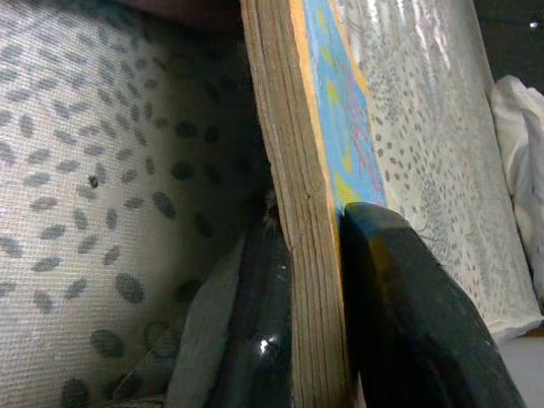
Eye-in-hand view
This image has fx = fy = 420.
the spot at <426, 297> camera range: 6 cm
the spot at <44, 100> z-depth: 10 cm
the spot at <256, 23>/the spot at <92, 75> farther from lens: the spot at <92, 75>
